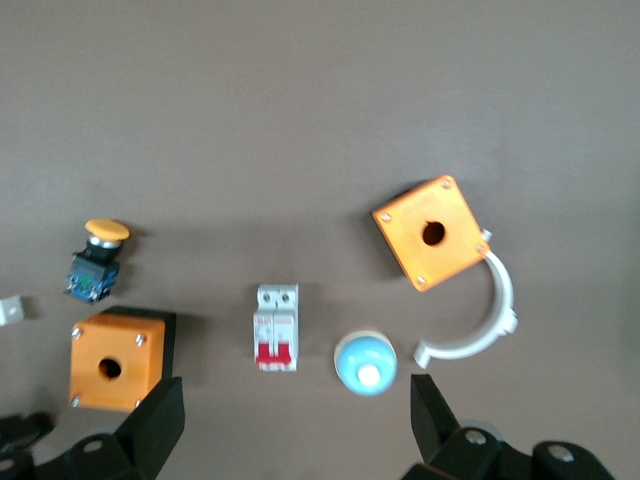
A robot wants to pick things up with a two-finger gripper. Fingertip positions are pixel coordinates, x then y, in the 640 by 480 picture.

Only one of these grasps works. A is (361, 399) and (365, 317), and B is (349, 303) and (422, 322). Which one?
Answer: A

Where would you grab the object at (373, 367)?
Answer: [[325, 366], [403, 350]]

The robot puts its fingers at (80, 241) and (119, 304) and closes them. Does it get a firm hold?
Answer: No

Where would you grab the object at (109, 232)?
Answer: [[80, 247], [130, 269]]

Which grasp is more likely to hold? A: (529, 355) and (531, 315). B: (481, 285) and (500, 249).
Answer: B

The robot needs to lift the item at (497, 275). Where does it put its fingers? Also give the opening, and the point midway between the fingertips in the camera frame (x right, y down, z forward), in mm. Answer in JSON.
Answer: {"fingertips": [[475, 323], [499, 339]], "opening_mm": 32, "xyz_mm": [171, 93, 399]}

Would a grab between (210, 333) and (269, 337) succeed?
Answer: No

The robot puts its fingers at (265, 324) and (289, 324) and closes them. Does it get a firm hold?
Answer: No

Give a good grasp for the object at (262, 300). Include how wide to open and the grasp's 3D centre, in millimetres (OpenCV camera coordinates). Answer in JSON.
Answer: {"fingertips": [[248, 324], [307, 324]], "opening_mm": 56, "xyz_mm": [-42, 78, 366]}

